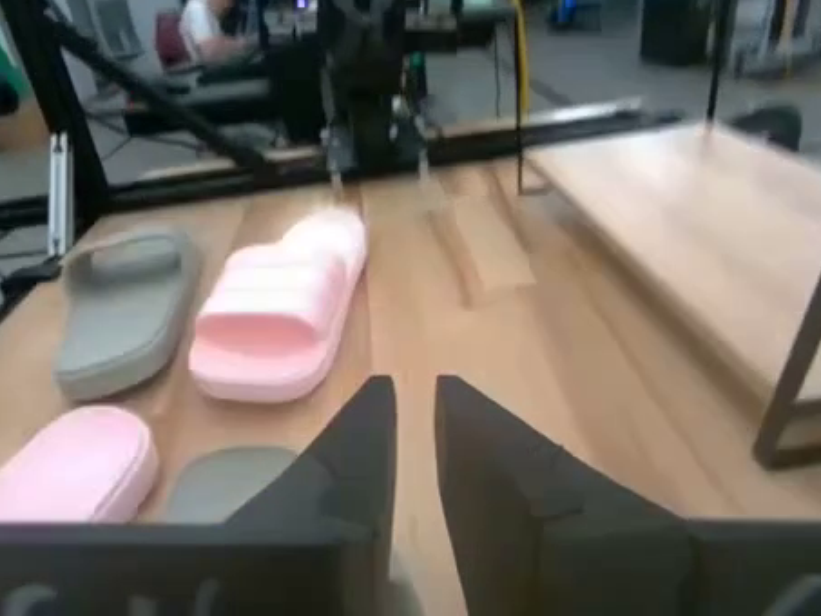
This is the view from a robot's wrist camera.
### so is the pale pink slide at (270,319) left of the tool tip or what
Yes

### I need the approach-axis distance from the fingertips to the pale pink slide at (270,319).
260 millimeters

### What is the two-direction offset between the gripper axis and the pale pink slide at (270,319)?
74 millimeters to the left, 96 millimeters down

